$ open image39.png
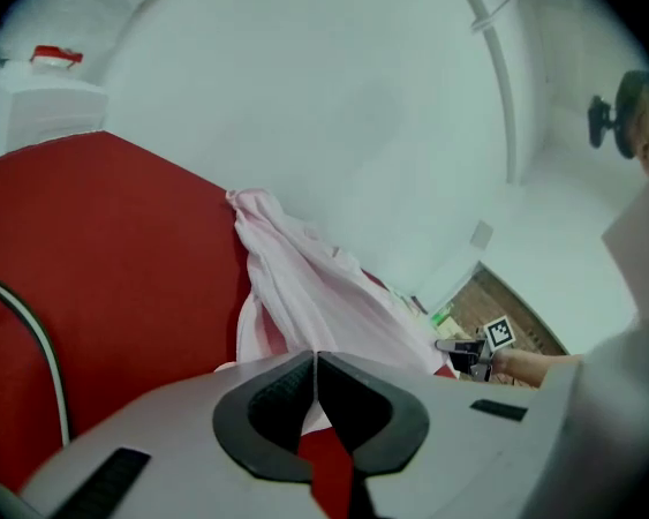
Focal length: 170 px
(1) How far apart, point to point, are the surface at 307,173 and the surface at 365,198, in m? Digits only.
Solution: 0.246
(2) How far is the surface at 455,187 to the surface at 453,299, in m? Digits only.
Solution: 1.065
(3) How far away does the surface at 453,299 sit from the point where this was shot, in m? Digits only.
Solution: 1.391
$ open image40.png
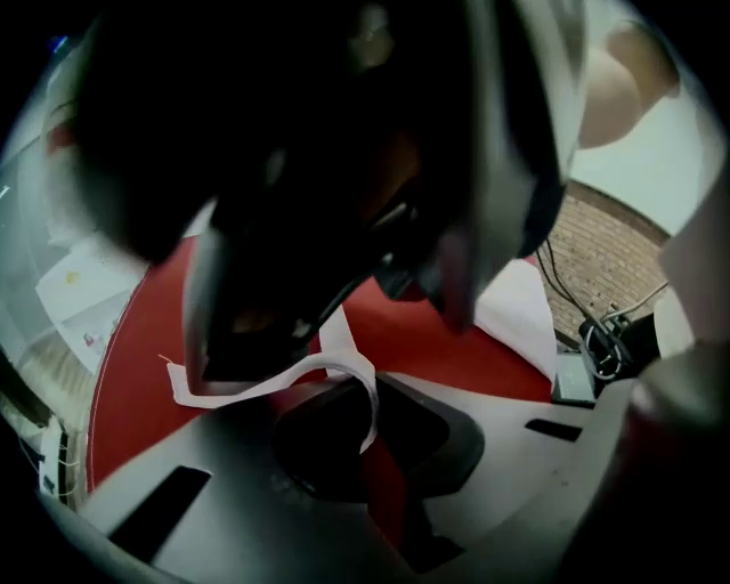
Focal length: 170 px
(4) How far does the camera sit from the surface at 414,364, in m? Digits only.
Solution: 0.146
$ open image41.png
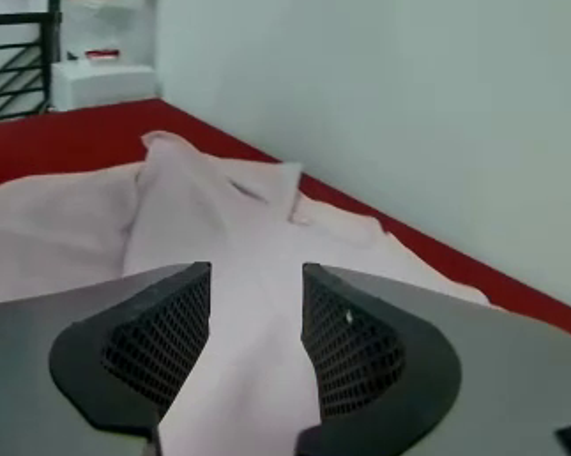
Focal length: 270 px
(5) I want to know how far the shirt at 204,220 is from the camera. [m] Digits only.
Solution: 0.345
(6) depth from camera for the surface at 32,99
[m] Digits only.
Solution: 1.560
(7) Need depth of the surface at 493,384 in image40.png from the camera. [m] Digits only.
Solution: 0.129
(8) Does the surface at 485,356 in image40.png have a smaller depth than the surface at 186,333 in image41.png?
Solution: no
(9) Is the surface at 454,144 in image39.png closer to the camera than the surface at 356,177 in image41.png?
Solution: no
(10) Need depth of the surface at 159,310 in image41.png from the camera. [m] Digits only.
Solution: 0.082
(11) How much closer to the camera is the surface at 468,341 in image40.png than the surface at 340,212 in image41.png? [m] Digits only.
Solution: 0.253
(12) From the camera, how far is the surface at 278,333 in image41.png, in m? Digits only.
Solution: 0.253
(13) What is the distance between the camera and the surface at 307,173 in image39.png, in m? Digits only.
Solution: 0.484
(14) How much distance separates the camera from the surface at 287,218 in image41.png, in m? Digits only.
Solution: 0.397
